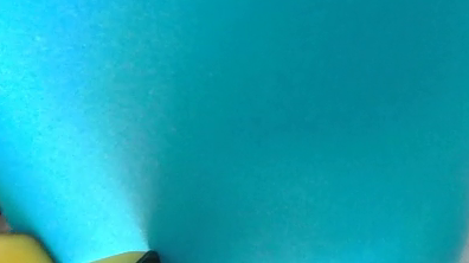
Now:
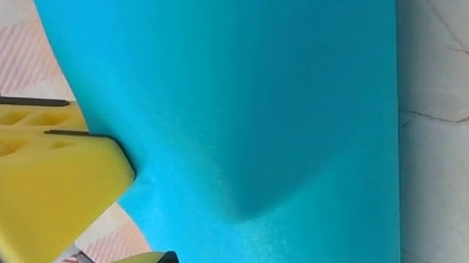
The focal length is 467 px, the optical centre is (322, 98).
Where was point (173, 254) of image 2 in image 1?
on the gripper
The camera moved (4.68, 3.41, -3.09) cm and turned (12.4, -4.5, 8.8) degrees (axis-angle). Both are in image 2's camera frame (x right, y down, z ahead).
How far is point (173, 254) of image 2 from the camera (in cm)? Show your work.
In image 1: it moves with the camera, so can't triangulate
Estimated depth ≈ 8.9 cm
